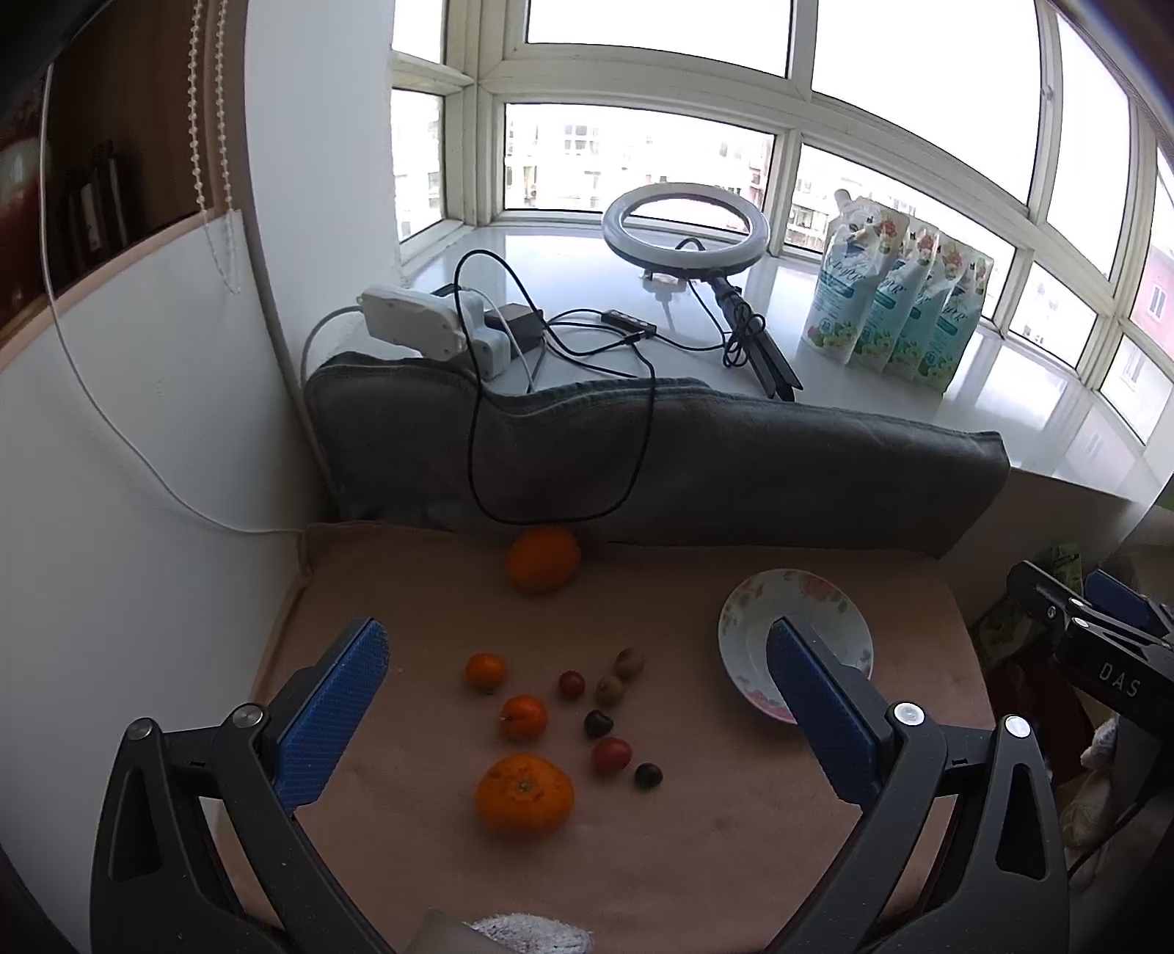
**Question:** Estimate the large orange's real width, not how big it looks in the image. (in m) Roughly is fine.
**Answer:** Roughly 0.07 metres.

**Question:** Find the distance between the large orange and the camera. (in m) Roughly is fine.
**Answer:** Roughly 0.43 metres.

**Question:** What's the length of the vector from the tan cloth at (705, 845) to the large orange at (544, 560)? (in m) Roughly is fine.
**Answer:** That's roughly 0.31 metres.

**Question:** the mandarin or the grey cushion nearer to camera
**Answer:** Going with the mandarin.

